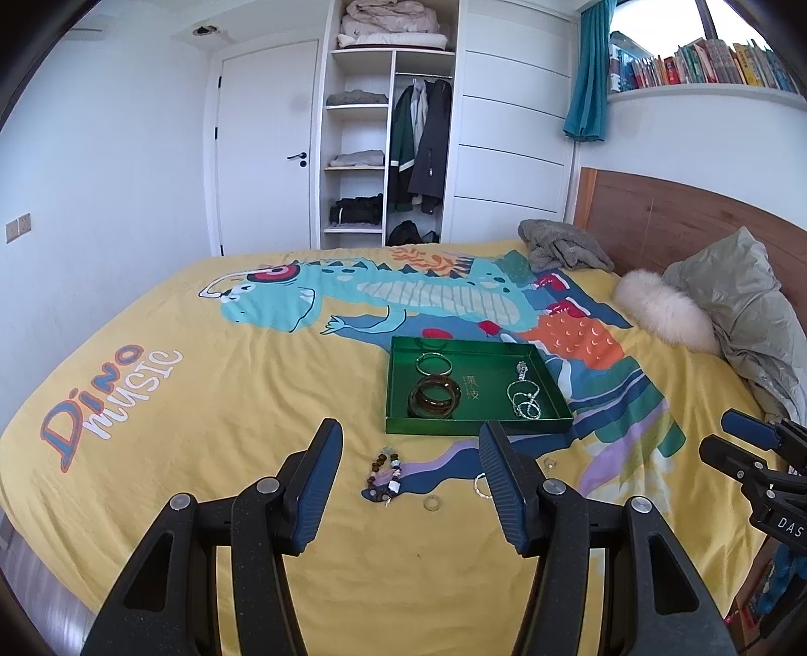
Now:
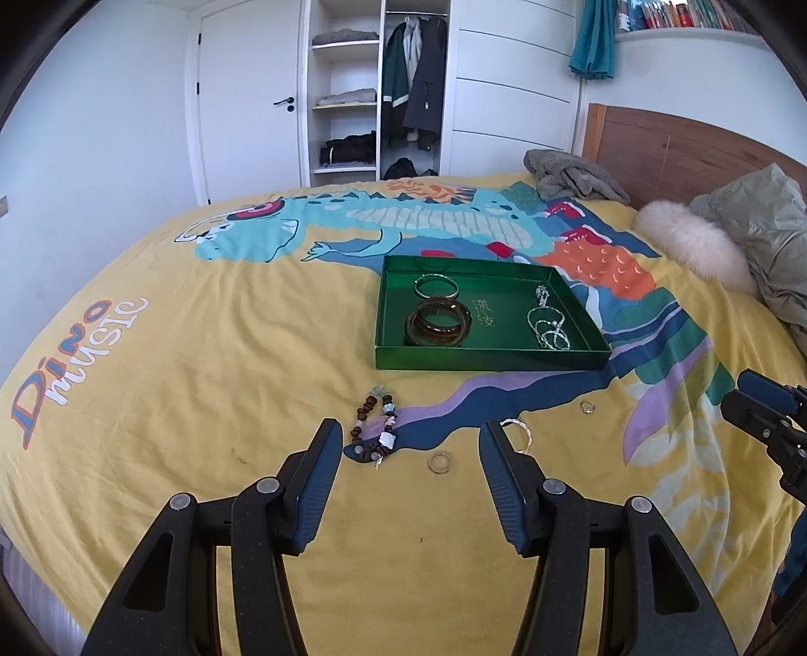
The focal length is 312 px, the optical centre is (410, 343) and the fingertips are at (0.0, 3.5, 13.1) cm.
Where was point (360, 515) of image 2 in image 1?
[374, 539]
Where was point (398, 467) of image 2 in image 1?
[402, 506]
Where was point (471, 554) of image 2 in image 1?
[457, 570]
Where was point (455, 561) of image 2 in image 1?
[445, 574]
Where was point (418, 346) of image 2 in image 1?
[418, 417]
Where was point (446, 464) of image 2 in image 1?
[437, 504]
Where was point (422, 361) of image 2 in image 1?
[421, 428]
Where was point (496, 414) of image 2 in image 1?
[475, 469]
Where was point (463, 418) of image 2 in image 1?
[450, 471]
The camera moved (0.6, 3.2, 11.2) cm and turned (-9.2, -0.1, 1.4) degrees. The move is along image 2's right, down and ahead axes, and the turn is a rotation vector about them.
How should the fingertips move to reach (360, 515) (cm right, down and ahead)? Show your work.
Same point in image 1: (374, 539)
Lens distortion: too large to triangulate
Depth ≈ 22.8 cm
Right of the camera ≈ -4.2 cm
Down from the camera ≈ 14.3 cm
From the fingertips = (right, down, depth) − fingertips = (-4.2, 14.3, 22.8) − (0.0, 3.5, 13.1) = (-4.2, 10.8, 9.7) cm
If I closed now, would that point be between the fingertips? no
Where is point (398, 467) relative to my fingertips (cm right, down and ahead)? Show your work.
Same point in image 1: (402, 506)
Lens distortion: too large to triangulate
Depth ≈ 26.5 cm
Right of the camera ≈ -1.1 cm
Down from the camera ≈ 11.1 cm
From the fingertips = (right, down, depth) − fingertips = (-1.1, 11.1, 26.5) − (0.0, 3.5, 13.1) = (-1.1, 7.6, 13.4) cm
If I closed now, would that point be between the fingertips? no
